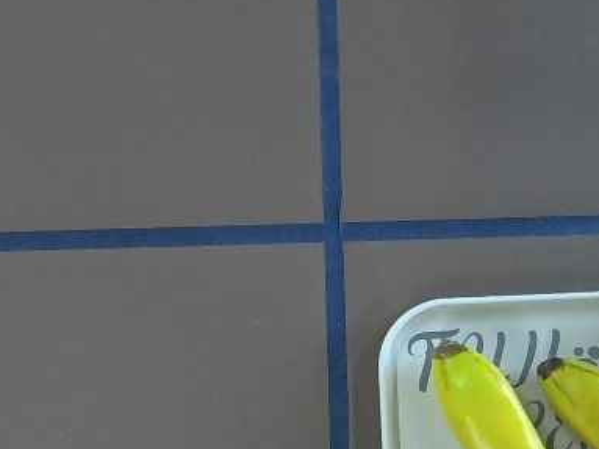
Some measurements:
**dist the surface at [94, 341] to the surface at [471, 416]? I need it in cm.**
18.6 centimeters

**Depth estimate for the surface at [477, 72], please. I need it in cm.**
38.2 centimeters

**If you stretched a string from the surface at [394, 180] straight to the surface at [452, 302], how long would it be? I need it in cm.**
6.8 centimeters

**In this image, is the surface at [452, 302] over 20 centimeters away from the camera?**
yes

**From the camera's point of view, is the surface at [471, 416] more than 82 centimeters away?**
no

